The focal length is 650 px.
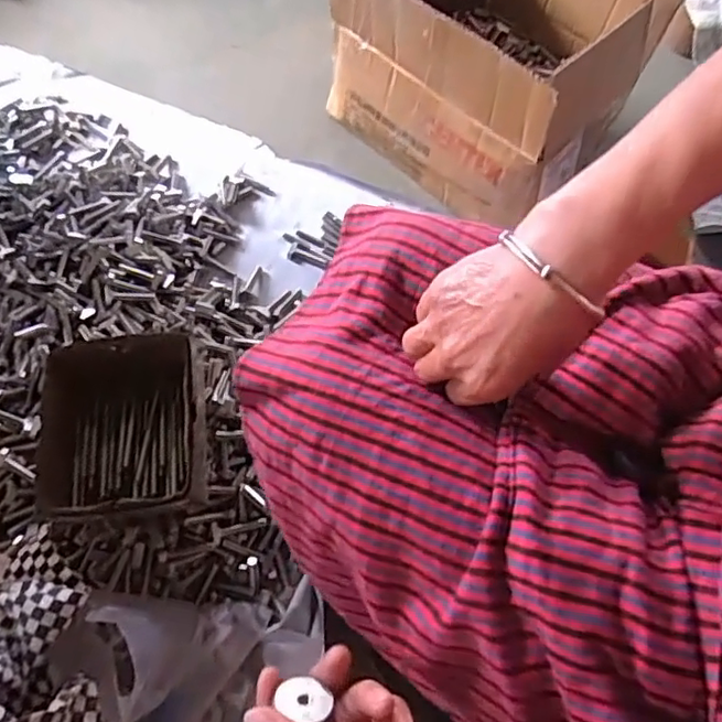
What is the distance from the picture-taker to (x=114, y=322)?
0.711 m

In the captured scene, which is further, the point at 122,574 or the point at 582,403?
the point at 122,574

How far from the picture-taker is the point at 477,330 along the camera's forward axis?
0.344 metres

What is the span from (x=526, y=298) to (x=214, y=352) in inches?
18.95

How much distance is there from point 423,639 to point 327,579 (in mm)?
102

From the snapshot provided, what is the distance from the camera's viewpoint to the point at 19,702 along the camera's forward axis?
54.3cm

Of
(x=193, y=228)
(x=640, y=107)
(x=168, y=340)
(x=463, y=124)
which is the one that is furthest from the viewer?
(x=640, y=107)

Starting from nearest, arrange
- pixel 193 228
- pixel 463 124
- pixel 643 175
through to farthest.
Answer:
pixel 643 175, pixel 463 124, pixel 193 228

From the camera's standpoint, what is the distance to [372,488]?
15.16 inches

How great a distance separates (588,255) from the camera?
1.025 ft

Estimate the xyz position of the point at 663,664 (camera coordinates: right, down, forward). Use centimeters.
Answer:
(15.0, 14.8, 33.6)

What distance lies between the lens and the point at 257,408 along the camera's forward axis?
1.399ft

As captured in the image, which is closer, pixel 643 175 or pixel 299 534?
pixel 643 175

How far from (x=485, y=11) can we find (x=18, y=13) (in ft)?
2.465

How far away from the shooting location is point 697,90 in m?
0.318

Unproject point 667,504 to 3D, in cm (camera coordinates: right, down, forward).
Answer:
(17.6, 8.1, 38.2)

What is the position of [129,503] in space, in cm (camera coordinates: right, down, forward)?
(-19.3, 11.7, 56.2)

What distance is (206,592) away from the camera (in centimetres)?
67.3

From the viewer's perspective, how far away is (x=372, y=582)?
1.296 feet

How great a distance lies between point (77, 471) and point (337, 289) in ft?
1.152

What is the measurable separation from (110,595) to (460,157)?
61.2 cm

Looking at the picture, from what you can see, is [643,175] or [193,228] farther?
[193,228]

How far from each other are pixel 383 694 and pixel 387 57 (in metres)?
0.716
